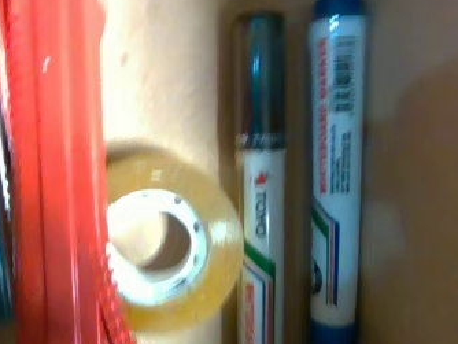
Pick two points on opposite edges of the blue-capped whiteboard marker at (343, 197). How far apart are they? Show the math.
Physical size ≈ 1.4 cm
Edges: (313, 196), (360, 198)
Size in the image = √((360 − 313)² + (198 − 196)²) = 47 px
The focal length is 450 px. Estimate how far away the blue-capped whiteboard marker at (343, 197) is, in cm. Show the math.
Depth = focal length × physical size ÷ size in the image = 450 × 1.4 ÷ 47 = 13.4 cm
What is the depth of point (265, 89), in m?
0.133
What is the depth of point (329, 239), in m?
0.140
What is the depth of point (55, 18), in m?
0.102
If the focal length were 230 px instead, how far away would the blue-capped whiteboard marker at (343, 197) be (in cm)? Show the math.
Depth = focal length × physical size ÷ size in the image = 230 × 1.4 ÷ 47 = 6.9 cm
